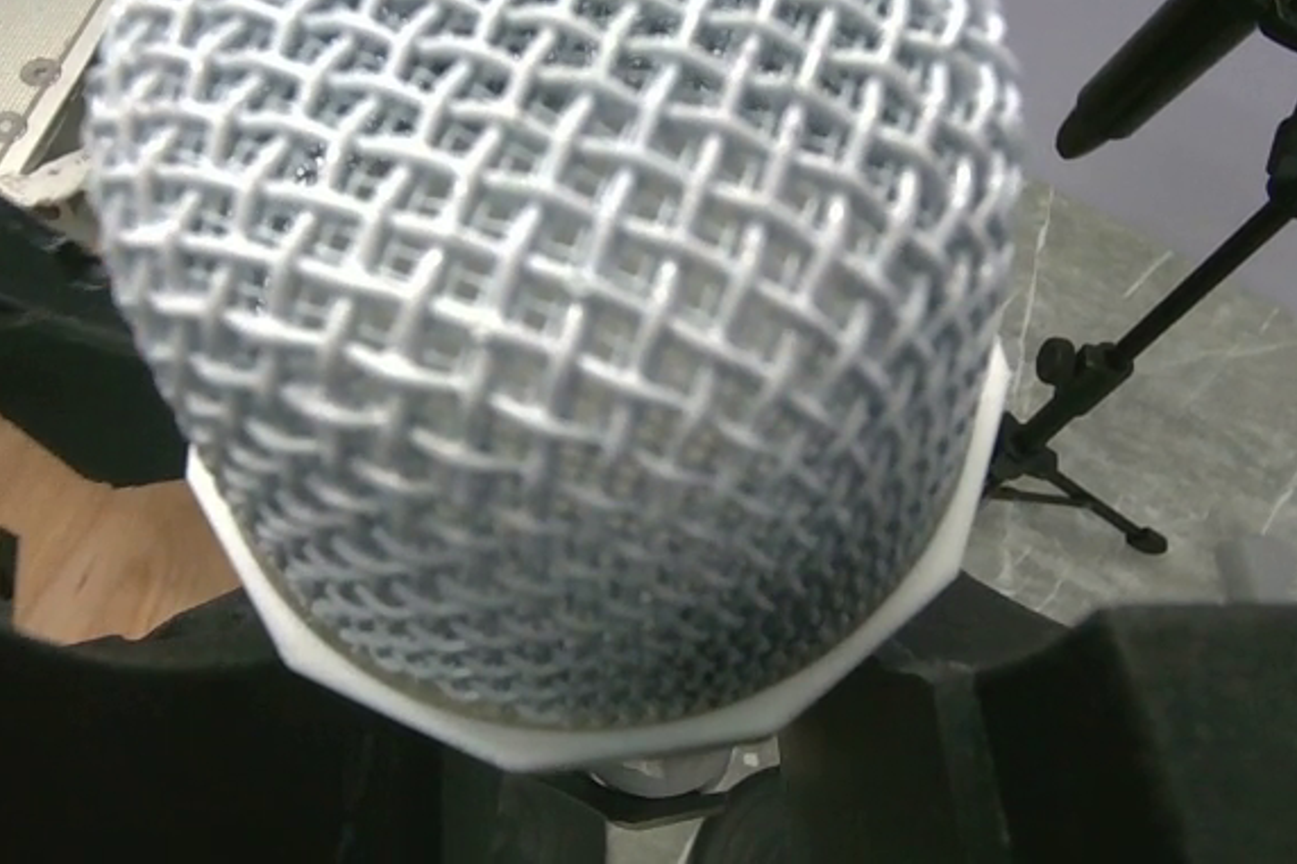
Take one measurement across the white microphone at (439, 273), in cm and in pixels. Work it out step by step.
Real size ≈ 5.8 cm
Endpoints: (112, 273), (1005, 273)
Size in the image = 1005 - 112 = 893 px
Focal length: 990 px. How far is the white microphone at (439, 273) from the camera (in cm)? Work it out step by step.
Distance from the camera = focal length × real size / size in the image = 990 × 5.8 / 893 = 6.4 cm
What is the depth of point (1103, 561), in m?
0.556
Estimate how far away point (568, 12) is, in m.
0.061
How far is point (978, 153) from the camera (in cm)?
6.4
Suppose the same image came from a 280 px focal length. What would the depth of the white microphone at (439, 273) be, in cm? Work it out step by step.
Distance from the camera = focal length × real size / size in the image = 280 × 5.8 / 893 = 1.8 cm
